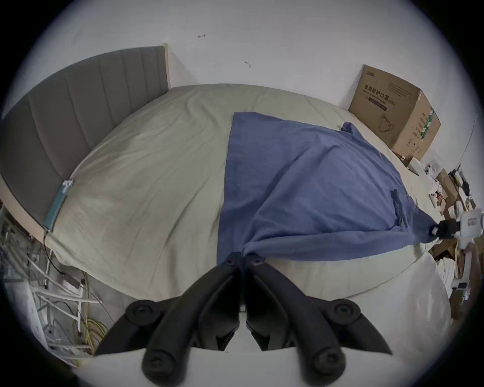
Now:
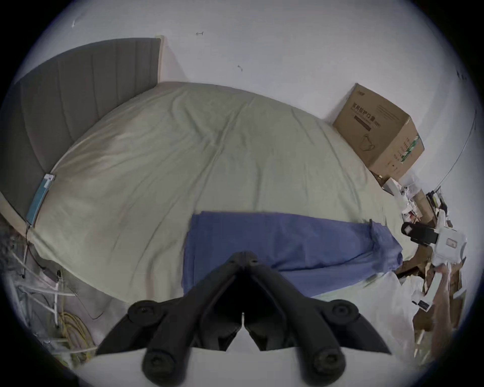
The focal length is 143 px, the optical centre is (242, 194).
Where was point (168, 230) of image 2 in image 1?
[194, 219]
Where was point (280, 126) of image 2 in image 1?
[298, 113]
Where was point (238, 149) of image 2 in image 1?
[260, 135]
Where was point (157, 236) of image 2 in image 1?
[181, 226]
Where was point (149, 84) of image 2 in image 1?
[160, 91]
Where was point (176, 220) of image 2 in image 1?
[201, 208]
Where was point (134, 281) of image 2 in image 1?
[155, 277]
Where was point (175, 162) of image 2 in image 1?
[196, 153]
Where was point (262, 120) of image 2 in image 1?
[279, 109]
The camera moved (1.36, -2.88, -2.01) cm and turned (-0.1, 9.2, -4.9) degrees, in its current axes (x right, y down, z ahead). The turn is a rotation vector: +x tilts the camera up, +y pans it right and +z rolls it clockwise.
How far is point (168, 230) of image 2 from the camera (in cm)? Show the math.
Same point in image 1: (194, 219)
Lens distortion: too large to triangulate
Depth by eye ≈ 20.4 cm
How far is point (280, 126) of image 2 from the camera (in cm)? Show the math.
Same point in image 1: (298, 113)
Lens distortion: too large to triangulate
Depth by eye ≈ 56.9 cm
